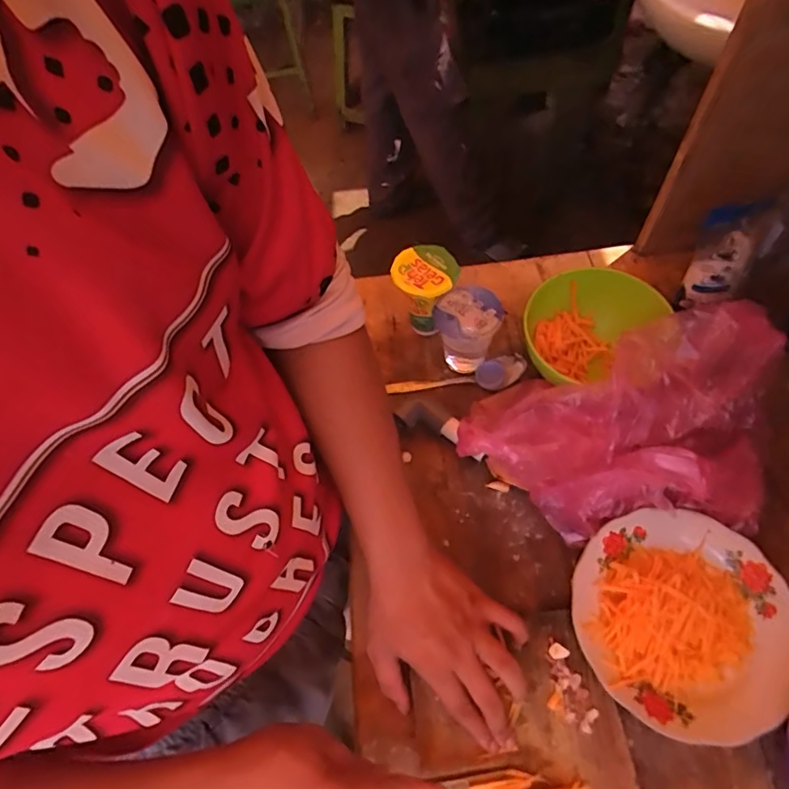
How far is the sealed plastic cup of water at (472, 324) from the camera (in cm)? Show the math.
Opposite edges: (468, 285), (468, 374)
Physical size ≈ 10.1 cm
Apparent size = 374 − 285 = 89 px
Focal length ≈ 520 px
Depth = focal length × physical size / apparent size = 520 × 10.1 / 89 = 59.0 cm
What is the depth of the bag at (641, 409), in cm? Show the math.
Opposite edges: (460, 424), (760, 424)
Physical size ≈ 28.2 cm
Apparent size = 760 − 460 = 300 px
Depth = focal length × physical size / apparent size = 520 × 28.2 / 300 = 48.9 cm
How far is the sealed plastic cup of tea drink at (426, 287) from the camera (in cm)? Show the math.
Opposite edges: (426, 244), (426, 336)
Physical size ≈ 10.8 cm
Apparent size = 336 − 244 = 92 px
Depth = focal length × physical size / apparent size = 520 × 10.8 / 92 = 61.0 cm
